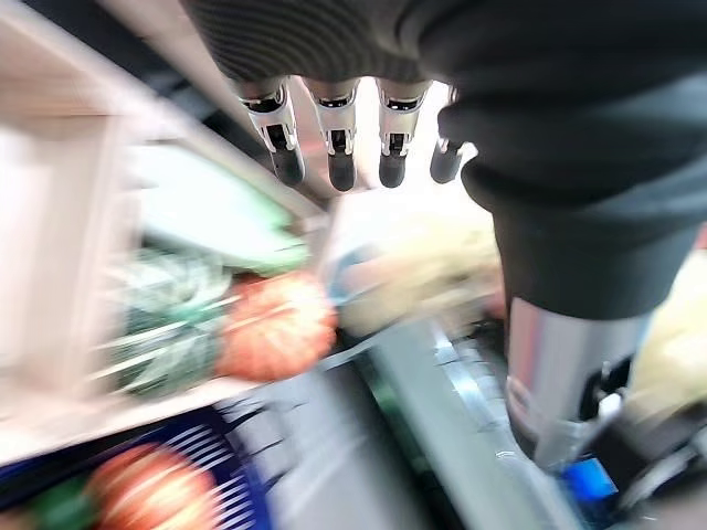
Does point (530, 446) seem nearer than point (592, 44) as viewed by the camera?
No

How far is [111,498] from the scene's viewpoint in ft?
1.662

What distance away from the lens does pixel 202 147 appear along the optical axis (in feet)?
1.482

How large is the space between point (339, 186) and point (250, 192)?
422 millimetres

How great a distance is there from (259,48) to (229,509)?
0.742 metres

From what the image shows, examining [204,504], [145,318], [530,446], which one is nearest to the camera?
[530,446]

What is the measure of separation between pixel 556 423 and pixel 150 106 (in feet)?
1.455

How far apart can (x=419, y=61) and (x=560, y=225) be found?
3.8cm

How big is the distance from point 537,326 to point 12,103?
0.525 meters

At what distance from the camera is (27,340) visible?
38.8 centimetres

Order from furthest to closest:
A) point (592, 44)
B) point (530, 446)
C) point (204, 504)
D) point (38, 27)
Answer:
1. point (204, 504)
2. point (38, 27)
3. point (530, 446)
4. point (592, 44)

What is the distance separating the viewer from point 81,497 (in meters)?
0.490

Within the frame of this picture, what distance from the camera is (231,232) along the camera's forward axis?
0.501 metres

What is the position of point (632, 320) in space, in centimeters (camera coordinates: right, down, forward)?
(6.2, 0.9, 7.8)

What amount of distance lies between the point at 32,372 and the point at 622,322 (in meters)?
0.516

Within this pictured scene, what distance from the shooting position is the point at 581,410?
10.8 centimetres

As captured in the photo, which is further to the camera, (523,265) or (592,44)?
(523,265)

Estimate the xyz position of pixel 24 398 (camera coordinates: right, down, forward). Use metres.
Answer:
(-0.333, 0.117, 0.340)

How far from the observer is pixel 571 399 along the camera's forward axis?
105mm

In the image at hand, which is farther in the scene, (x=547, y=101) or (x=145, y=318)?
(x=145, y=318)

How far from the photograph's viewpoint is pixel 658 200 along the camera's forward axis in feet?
0.181

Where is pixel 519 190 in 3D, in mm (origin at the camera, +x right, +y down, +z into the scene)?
(29, -17, 63)

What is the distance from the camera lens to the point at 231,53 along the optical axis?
6.6cm
